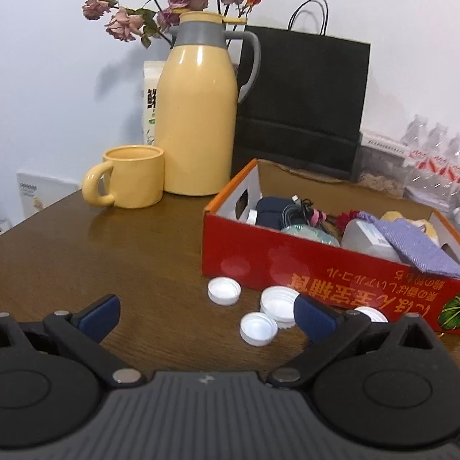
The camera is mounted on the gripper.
True or false: the small cap @ (225, 291) is not larger than the yellow mug @ (129, 177) in real life?
true
To bring the camera into contact with one of the yellow mug @ (129, 177) or the small cap @ (225, 291), which needs more travel?
the yellow mug
If the bigger ribbed cap @ (279, 307) tows the yellow mug @ (129, 177) behind it, which way is the pair heading in the image, left or right?
right
Splitting the image with a vertical line between the bigger ribbed cap @ (279, 307) and the yellow mug @ (129, 177), is the bigger ribbed cap @ (279, 307) in the left or right part?
right
The left gripper takes the small cap @ (225, 291) and the right gripper takes the yellow mug @ (129, 177), both held across their width. Which gripper is opened further, left arm or right arm?
right arm
Were the photo printed and hung upside down on a wall, which of the bigger ribbed cap @ (279, 307) or the yellow mug @ (129, 177) would be seen nearer the ceiling?
the bigger ribbed cap
